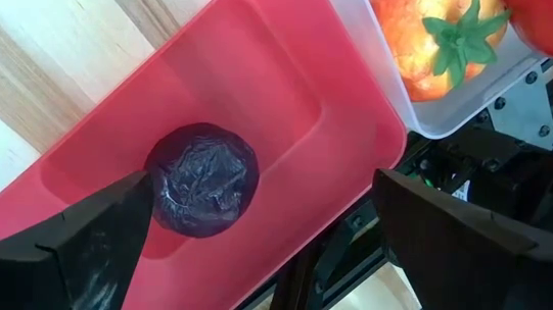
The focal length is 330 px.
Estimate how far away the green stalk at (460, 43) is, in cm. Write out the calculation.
Real size ≈ 3.9 cm
Endpoints: (436, 54), (505, 24)
Size in pixels = √((505 - 436)² + (54 - 24)²) = 75 px
Distance = focal length × real size / size in pixels = 330 × 3.9 / 75 = 17.2 cm
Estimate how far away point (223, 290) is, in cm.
19.6
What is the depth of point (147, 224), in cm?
10.0
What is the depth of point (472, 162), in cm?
20.6
